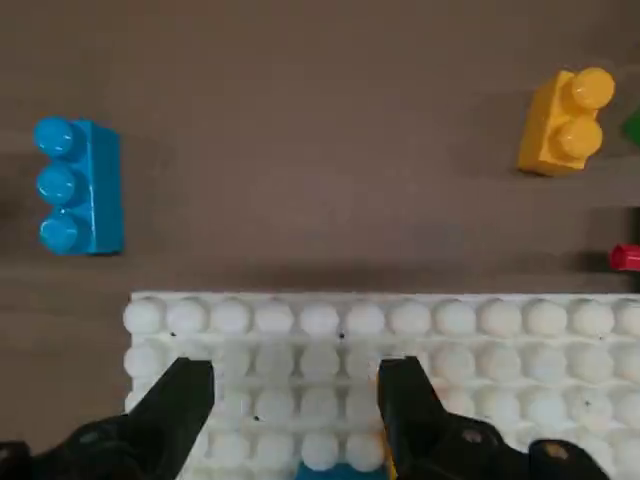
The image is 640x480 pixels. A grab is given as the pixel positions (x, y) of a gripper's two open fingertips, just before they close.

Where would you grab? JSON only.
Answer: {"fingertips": [[38, 169], [132, 159]]}

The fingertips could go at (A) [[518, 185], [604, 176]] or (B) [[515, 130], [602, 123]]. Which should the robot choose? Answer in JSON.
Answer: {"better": "B", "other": "slips"}

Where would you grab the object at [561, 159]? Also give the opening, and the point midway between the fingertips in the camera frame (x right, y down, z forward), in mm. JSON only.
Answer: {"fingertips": [[554, 181], [562, 69]], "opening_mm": 80, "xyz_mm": [168, -85, 274]}

